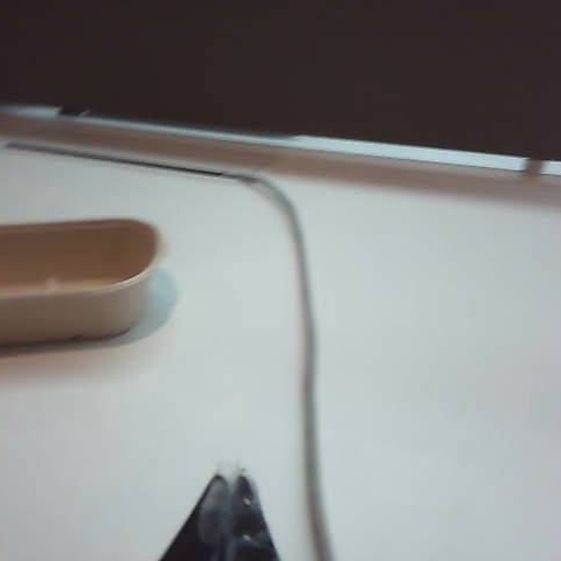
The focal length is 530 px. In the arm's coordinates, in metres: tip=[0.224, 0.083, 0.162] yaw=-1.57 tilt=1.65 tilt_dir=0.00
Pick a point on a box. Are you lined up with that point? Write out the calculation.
Box: at (26, 282)
Spot straight below the gripper: below the image
Error right in the image ≈ -0.205 m
Error up in the image ≈ 0.307 m
Image right, in the arm's axes = (cos(yaw), sin(yaw)) = (cos(-1.57), sin(-1.57)) = (0.001, -1.000)
Image up, in the arm's axes = (-sin(yaw), cos(yaw)) = (1.000, 0.001)
Move = error right × image right + error up × image up = -0.205 × (0.001, -1.000) + 0.307 × (1.000, 0.001) = (0.307, 0.205) m
Target = tip + move = (0.224, 0.083) + (0.307, 0.205) = (0.531, 0.288) m
Length of the move = √(0.307² + 0.205²) = 0.369 m
Lined up (within 0.02 m)? 0.369 ≥ 0.02, so no
